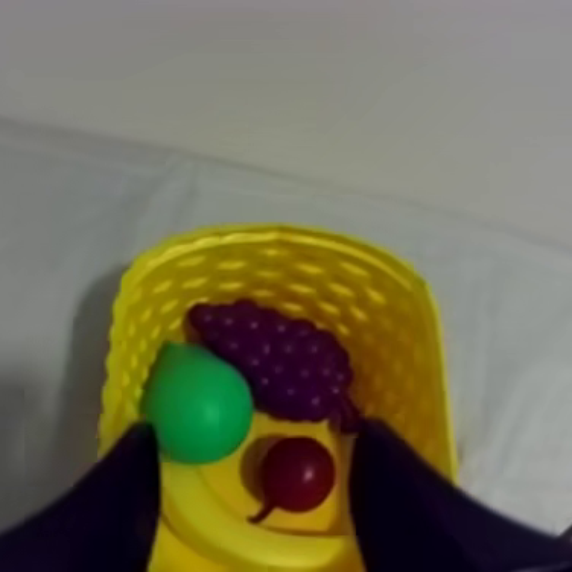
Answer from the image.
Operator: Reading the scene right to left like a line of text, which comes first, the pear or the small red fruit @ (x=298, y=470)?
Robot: the small red fruit
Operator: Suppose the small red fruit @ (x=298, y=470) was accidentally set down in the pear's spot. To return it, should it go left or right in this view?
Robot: right
